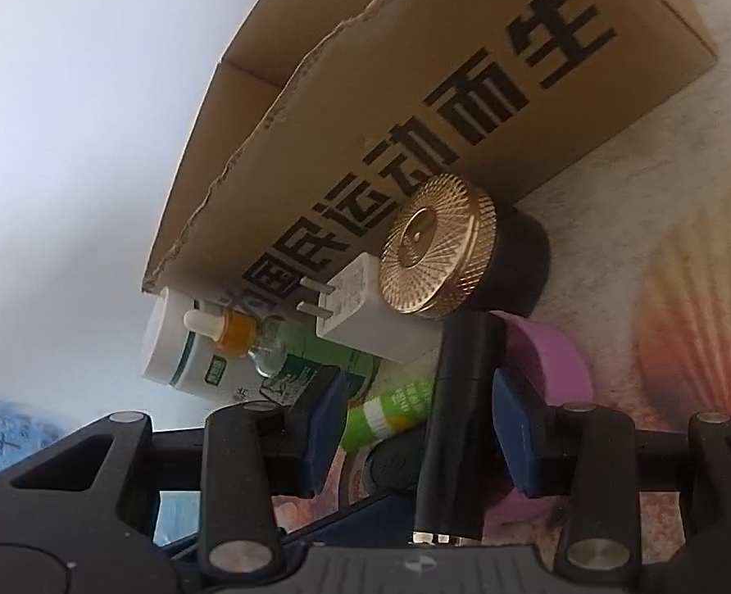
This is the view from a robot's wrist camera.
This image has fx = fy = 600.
depth from camera for the purple roll at (548, 355)
Don't use digits.
=> one hundred seventy-one millimetres
Which one is closer up, the point at (231, 508) or the point at (162, 273)?
=> the point at (231, 508)
Judging from the image, how far is the purple roll at (548, 355) from the point at (611, 133)? Don't use digits.
=> ninety-four millimetres
What's the distance to the point at (676, 345) from the camera position? Don't use digits.
=> one hundred sixty-four millimetres
What distance is the point at (661, 476) from the camera at? Don't use digits.
=> eighty-five millimetres
In this picture, how far from the camera is the point at (469, 24)? Don't use digits.
=> one hundred seventy millimetres
What distance is the point at (188, 79) from the camera at? Don't use digits.
=> one thousand one hundred seventeen millimetres
